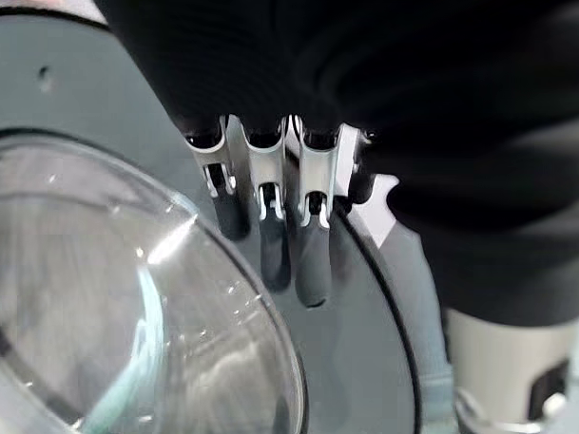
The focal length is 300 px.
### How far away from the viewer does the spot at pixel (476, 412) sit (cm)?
approximately 9.0 centimeters

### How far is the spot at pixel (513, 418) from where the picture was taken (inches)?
approximately 3.4 inches

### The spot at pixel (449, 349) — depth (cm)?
approximately 8.6 centimeters

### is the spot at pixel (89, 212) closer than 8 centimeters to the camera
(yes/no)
no

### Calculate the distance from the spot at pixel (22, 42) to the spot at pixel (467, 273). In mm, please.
approximately 210 millimeters

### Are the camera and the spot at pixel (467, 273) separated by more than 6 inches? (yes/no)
no

